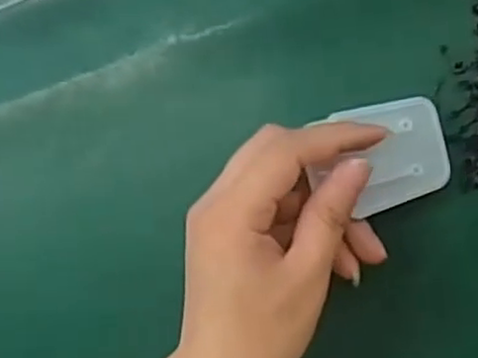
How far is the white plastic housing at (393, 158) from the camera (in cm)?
31.2
